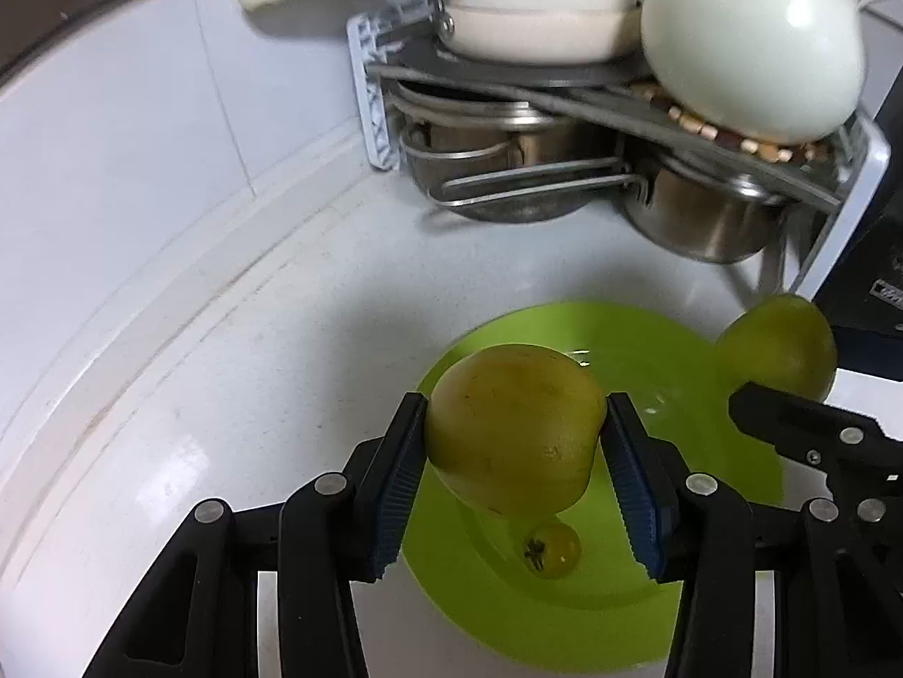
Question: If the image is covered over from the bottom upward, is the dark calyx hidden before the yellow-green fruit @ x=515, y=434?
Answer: yes

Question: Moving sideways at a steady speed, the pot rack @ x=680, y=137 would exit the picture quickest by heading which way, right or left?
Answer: right

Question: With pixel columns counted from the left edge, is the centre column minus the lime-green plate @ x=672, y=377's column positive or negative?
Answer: negative

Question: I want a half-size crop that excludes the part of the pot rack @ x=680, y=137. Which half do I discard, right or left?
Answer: right

